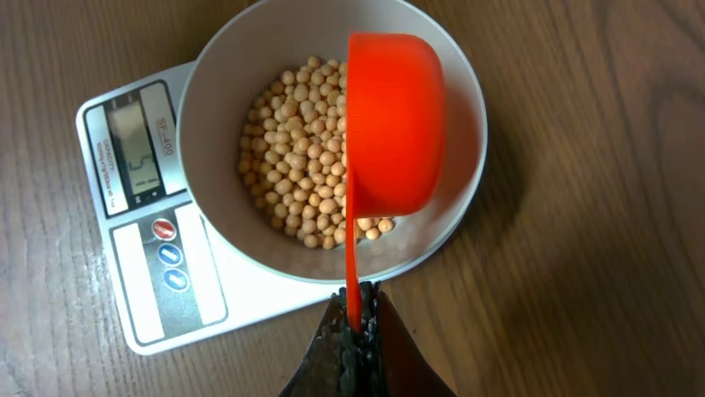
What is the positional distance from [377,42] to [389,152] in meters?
0.038

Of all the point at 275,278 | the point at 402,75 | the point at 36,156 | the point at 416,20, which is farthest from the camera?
the point at 36,156

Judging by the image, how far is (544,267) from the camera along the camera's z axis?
0.703 feet

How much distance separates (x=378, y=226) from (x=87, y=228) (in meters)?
0.179

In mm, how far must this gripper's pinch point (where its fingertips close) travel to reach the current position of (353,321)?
13

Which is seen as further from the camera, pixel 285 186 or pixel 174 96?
pixel 174 96

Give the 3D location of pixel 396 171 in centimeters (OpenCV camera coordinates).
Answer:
(1.5, -0.8, 11.1)

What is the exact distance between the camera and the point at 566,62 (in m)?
0.232

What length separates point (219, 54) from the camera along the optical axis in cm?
14.5

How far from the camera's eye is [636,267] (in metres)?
0.215

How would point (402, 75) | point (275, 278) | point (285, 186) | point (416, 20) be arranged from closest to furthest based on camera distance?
point (402, 75) → point (416, 20) → point (285, 186) → point (275, 278)

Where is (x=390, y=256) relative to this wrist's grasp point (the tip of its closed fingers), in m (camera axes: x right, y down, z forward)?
(0.017, -0.011, 0.048)

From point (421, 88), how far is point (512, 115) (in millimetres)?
144

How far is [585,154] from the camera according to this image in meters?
0.224

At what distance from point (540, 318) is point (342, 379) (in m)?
0.191

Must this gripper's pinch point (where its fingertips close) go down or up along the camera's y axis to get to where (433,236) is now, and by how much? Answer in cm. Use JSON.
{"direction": "up", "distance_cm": 2.0}

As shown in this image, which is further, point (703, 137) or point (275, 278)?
point (703, 137)

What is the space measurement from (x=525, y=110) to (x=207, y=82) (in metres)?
0.189

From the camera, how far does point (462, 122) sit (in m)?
0.146

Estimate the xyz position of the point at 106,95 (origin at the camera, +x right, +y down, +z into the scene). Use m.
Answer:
(-0.144, -0.060, 0.210)

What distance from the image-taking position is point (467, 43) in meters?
0.233

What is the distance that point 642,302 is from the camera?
0.695 feet

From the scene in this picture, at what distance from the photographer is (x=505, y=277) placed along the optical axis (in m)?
0.213

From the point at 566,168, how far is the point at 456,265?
0.306ft

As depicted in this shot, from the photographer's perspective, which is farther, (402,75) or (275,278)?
(275,278)

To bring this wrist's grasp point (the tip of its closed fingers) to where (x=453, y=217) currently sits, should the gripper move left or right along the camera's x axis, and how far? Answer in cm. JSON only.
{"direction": "right", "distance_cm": 3.9}

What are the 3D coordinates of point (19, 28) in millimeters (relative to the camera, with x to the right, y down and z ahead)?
(-216, -110, 232)
